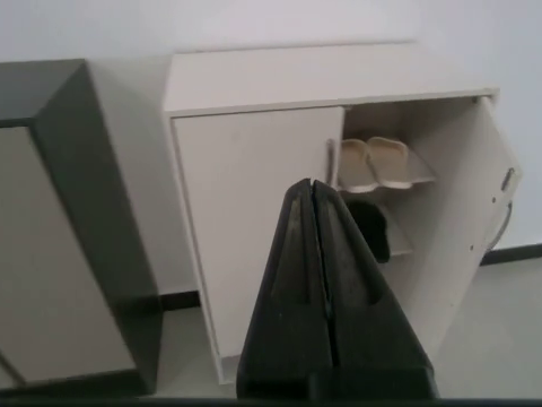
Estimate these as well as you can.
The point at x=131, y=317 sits 856 millimeters from the camera.
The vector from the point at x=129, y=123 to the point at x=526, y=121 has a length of 1006 millimeters.
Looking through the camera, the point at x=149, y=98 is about 785 millimeters away.
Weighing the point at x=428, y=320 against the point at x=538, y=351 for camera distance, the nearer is the point at x=428, y=320.
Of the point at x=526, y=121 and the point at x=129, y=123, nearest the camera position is the point at x=129, y=123.
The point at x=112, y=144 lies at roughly 833 millimeters from the camera.
